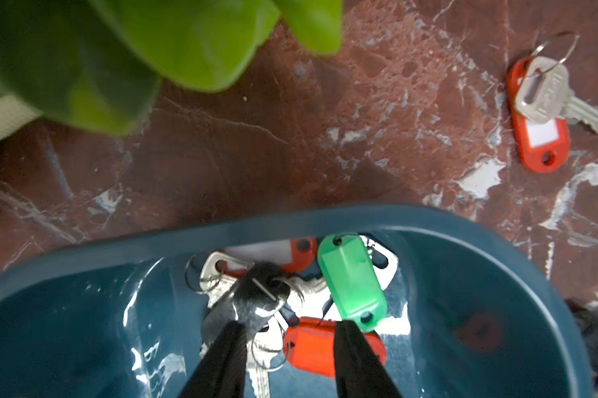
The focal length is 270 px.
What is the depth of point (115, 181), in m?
0.13
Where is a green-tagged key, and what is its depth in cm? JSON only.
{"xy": [344, 257], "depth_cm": 11.8}
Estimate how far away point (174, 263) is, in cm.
12.4
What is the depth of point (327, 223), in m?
0.06
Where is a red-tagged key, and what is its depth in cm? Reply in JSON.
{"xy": [308, 341], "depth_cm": 12.5}
